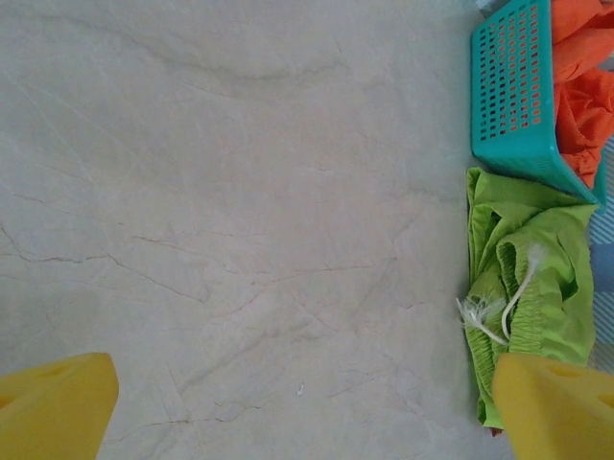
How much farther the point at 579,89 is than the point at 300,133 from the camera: 330 mm.
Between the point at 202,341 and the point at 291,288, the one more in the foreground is the point at 202,341.
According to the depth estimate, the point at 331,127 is 313 mm from the camera.
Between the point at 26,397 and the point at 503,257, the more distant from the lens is the point at 503,257.
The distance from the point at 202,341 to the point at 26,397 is 156 mm.
